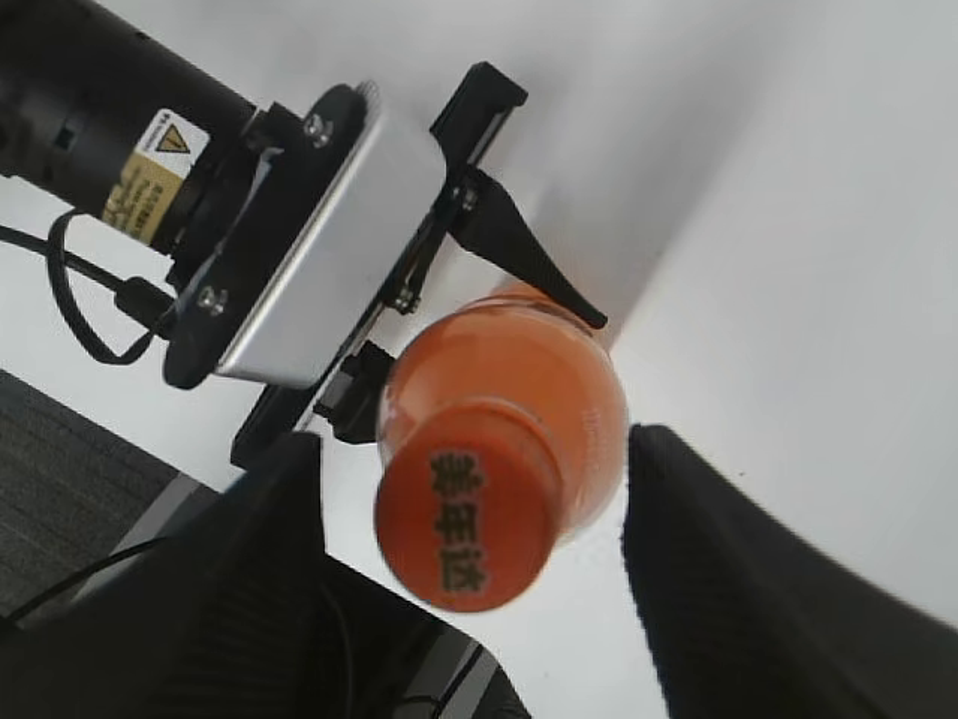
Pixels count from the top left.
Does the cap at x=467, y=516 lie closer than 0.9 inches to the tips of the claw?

Yes

